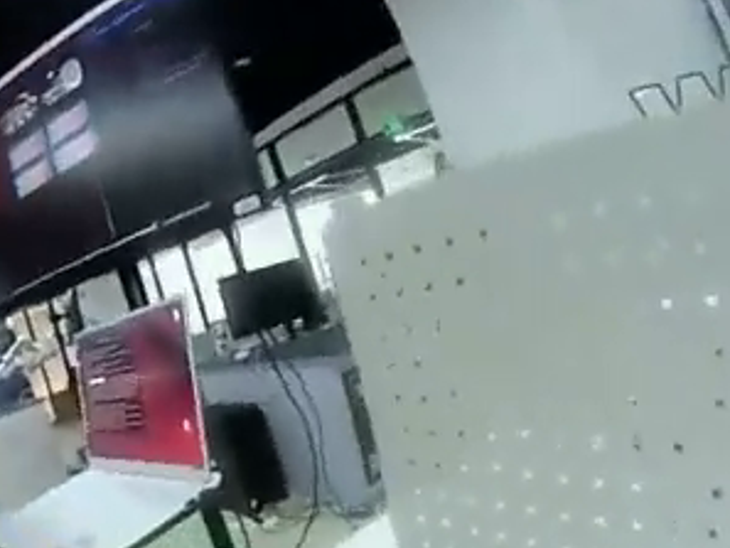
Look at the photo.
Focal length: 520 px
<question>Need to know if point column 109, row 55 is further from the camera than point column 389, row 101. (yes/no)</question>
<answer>No</answer>
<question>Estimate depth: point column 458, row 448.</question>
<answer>1.2 feet</answer>
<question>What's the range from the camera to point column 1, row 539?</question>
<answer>1.8 feet</answer>
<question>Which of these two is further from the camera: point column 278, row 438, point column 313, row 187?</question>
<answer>Point column 313, row 187</answer>
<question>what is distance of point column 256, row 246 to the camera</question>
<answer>17.8 feet</answer>
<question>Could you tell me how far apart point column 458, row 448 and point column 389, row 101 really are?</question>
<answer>13.0 feet</answer>
